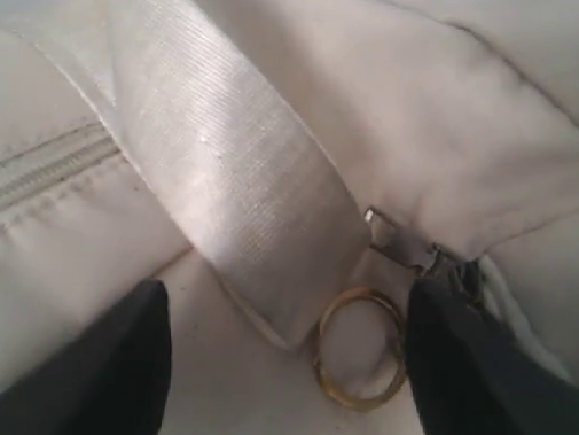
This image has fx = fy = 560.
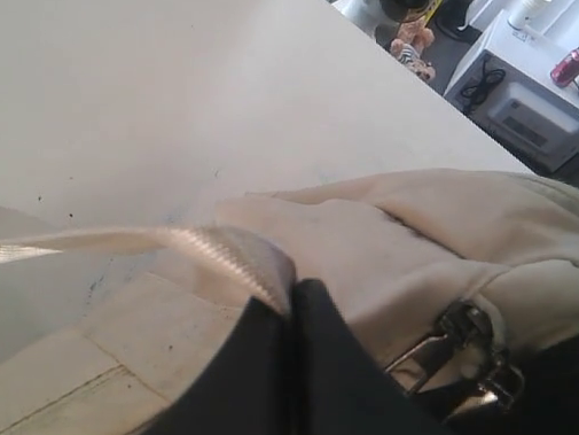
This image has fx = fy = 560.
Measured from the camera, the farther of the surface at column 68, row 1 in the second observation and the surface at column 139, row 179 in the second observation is the surface at column 68, row 1 in the second observation.
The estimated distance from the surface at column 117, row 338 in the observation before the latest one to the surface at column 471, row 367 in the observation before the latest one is 54 millimetres.
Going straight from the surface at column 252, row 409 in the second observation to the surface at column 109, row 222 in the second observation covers 405 millimetres.
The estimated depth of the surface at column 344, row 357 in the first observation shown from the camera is 157 millimetres.
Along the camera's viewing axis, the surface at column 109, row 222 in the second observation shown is 453 millimetres out.
